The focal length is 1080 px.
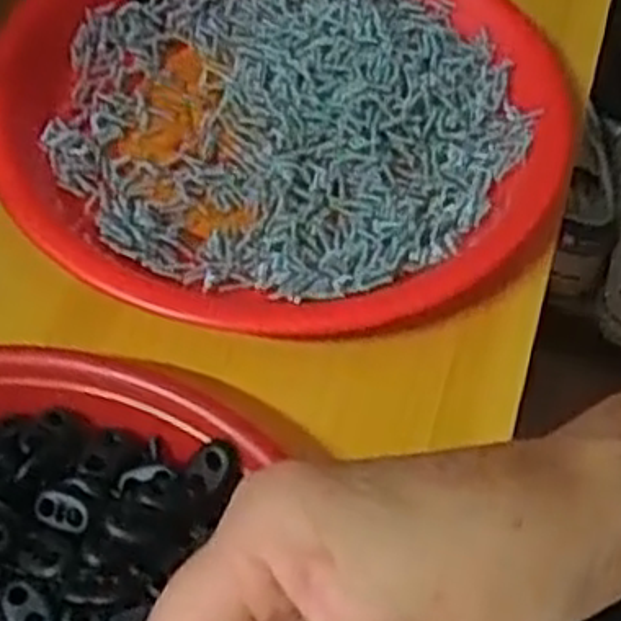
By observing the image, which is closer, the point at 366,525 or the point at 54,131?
the point at 366,525

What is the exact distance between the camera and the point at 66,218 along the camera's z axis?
41.2 centimetres

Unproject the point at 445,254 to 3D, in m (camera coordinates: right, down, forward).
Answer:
(0.051, -0.021, 0.413)

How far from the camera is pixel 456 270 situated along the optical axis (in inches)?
15.65

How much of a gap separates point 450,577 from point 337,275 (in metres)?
0.20

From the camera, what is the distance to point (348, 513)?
223 millimetres

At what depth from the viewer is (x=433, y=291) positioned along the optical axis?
390mm

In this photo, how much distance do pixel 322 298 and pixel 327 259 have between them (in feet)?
0.07

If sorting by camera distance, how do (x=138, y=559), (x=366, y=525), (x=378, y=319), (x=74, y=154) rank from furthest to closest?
(x=74, y=154)
(x=378, y=319)
(x=138, y=559)
(x=366, y=525)

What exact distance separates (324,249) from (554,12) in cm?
24.2

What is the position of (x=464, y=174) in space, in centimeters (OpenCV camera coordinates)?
(6.2, -5.5, 44.3)

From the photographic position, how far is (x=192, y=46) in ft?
1.58

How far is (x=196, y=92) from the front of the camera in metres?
0.47

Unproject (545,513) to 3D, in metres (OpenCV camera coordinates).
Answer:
(0.049, 0.042, 0.220)

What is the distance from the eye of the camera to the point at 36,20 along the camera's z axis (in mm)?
454

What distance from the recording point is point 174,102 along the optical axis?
1.515ft

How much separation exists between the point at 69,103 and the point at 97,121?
1.5 cm

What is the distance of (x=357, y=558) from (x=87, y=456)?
15.4 cm

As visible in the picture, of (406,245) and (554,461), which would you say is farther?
(406,245)

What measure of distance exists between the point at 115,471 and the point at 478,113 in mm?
219

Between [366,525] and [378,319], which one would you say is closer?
[366,525]

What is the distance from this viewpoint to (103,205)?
1.393ft

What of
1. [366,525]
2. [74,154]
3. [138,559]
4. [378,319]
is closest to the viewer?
[366,525]
